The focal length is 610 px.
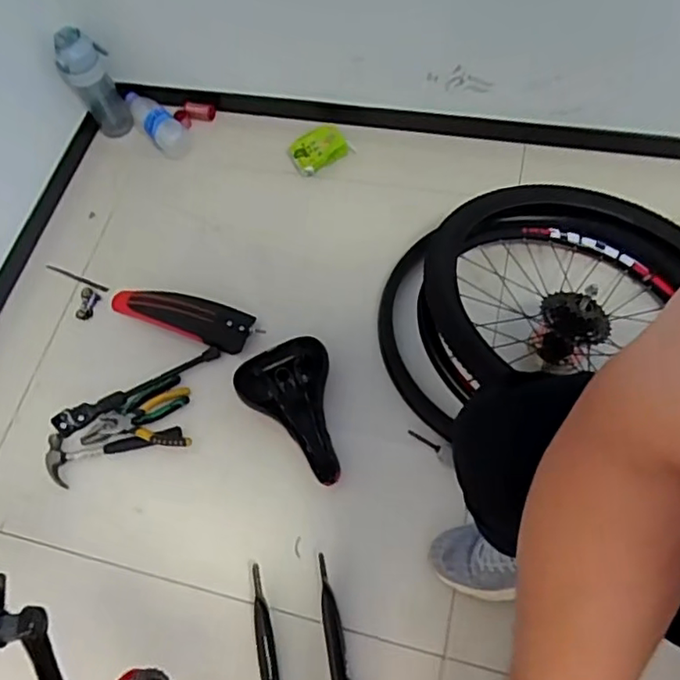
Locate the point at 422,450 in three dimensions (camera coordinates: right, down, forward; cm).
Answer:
(12.9, 17.4, 95.6)

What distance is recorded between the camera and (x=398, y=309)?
1004 mm

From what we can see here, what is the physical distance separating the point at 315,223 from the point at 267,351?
334 millimetres

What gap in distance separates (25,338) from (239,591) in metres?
0.60

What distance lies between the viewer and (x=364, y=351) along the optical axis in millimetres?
1024

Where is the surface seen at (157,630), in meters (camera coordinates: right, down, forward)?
(-0.265, 0.422, 0.879)

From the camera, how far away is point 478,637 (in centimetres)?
84.1

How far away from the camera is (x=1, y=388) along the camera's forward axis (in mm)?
1076

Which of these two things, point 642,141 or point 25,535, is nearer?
point 25,535

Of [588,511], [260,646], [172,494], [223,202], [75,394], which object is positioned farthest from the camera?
[223,202]

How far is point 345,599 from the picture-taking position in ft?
2.89

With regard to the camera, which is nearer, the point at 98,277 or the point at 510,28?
the point at 510,28

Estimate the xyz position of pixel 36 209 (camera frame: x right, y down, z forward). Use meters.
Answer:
(-0.628, -0.269, 1.254)

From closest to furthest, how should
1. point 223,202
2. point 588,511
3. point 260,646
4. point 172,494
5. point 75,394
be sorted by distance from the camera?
point 588,511
point 260,646
point 172,494
point 75,394
point 223,202

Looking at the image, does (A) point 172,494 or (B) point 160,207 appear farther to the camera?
(B) point 160,207

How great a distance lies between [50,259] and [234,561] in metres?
0.66

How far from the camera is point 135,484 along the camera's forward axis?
38.64 inches

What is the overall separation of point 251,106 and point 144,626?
95.5 centimetres

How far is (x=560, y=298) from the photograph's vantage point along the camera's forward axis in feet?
3.05

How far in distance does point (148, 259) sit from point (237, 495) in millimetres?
513

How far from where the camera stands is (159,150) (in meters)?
1.23

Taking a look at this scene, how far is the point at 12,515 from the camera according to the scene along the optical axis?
3.162ft

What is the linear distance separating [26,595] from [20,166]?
782mm
